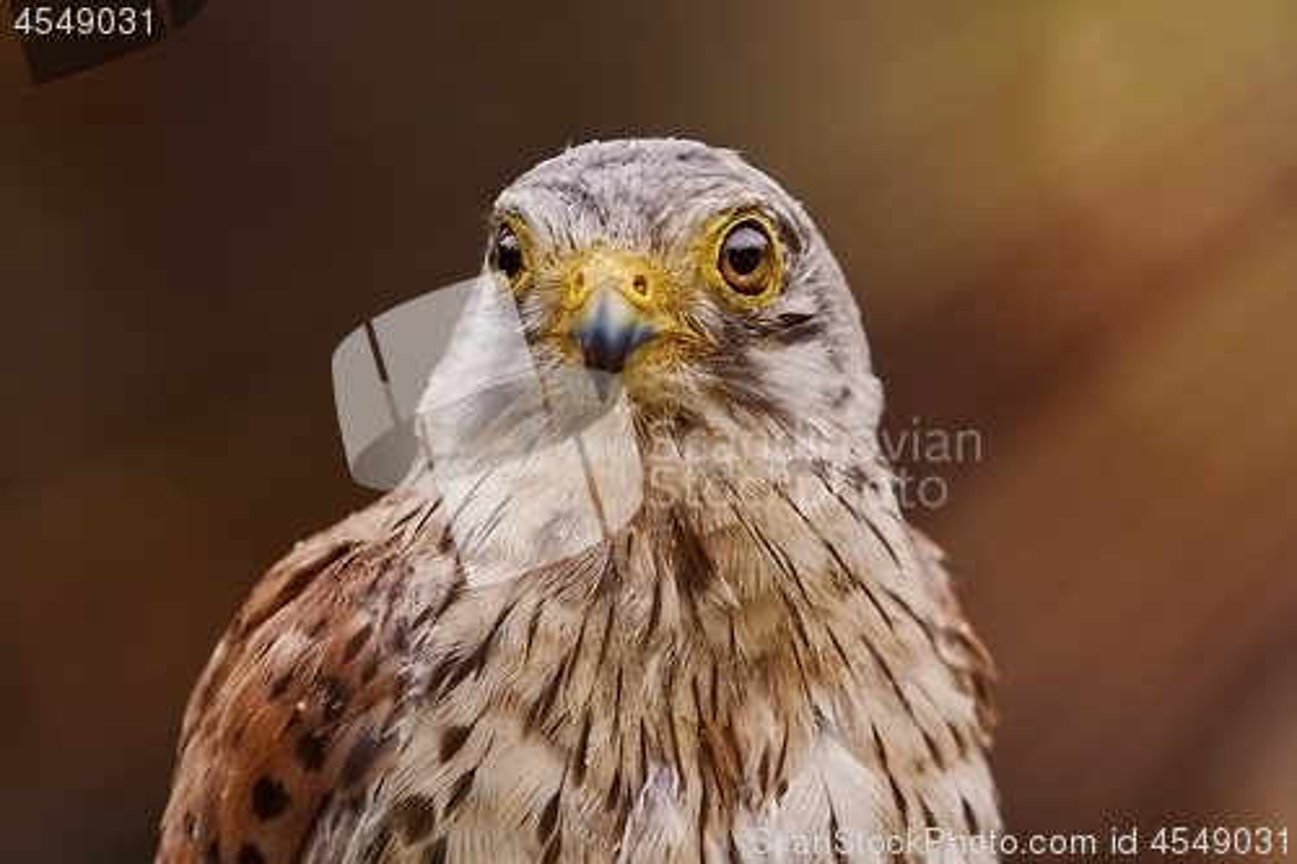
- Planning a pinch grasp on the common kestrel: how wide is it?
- 0.095 meters
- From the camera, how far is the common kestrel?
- 0.163 meters
